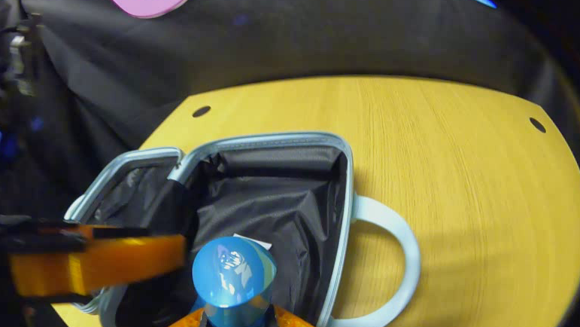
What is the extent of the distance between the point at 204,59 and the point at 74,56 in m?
0.485

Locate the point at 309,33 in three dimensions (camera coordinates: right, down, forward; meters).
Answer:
(0.064, -0.340, 0.480)

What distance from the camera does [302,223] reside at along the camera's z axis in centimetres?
28.6

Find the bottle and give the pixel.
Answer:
(233, 290)

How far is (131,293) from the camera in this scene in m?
0.187

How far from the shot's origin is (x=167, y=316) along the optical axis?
20.7 cm

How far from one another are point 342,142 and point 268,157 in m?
0.099

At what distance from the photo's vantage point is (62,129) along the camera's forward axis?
0.513 m

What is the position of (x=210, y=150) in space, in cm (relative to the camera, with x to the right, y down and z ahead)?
(-11.0, -2.3, 32.5)

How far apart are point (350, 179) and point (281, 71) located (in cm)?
44.8

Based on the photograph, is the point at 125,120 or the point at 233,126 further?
the point at 125,120

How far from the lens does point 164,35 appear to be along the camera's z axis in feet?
1.600

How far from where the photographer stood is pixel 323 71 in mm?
569

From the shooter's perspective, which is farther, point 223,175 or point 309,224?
point 223,175

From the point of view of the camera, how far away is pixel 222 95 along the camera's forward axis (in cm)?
62.5

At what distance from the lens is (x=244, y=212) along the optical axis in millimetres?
313

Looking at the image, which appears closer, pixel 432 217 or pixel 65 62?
pixel 432 217

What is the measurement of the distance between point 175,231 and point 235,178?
126mm
